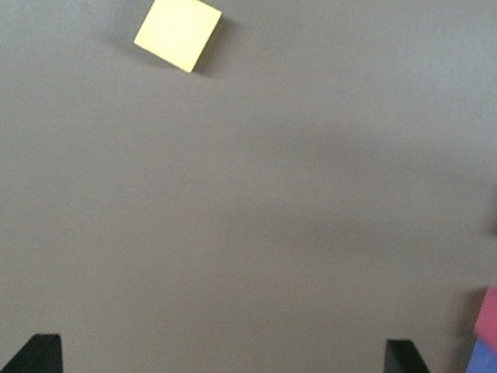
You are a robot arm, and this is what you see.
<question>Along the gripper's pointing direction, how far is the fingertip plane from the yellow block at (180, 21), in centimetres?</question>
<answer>Approx. 35.6 cm.</answer>
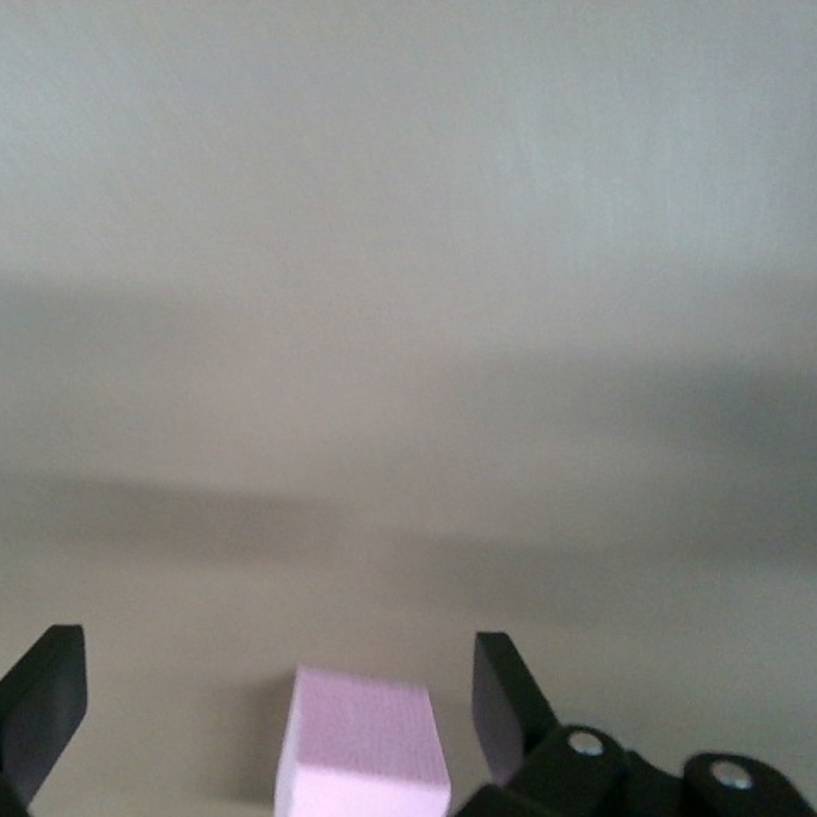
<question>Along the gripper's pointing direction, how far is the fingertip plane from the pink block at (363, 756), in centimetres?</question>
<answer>Approx. 8.1 cm.</answer>
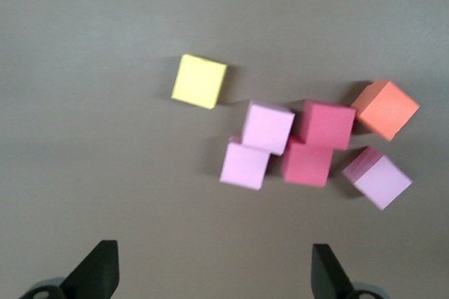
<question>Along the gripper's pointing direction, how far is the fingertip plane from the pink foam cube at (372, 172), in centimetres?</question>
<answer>Approx. 31.6 cm.</answer>
